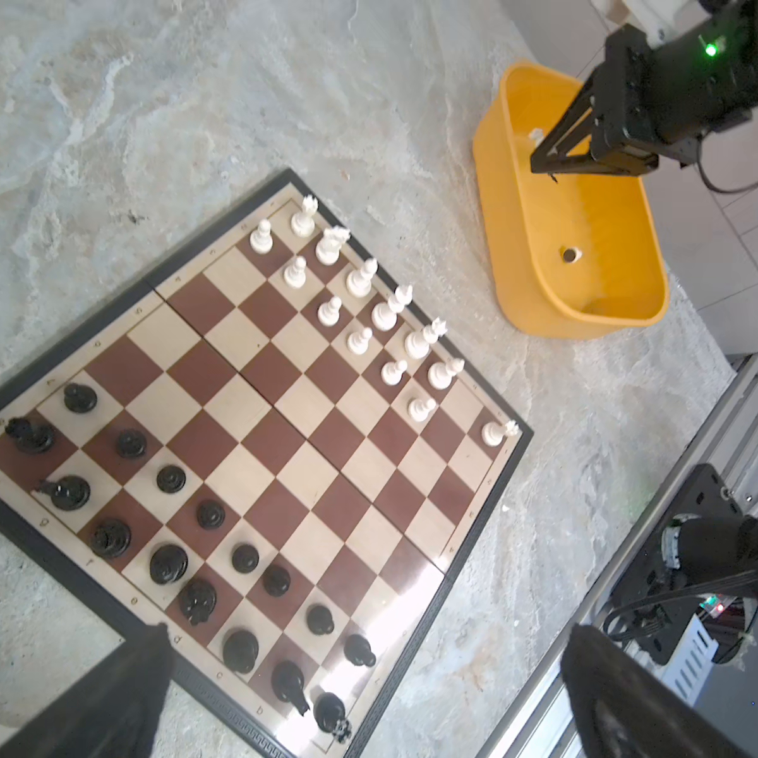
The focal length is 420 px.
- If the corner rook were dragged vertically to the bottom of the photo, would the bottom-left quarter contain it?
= no
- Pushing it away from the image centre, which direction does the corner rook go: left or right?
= right
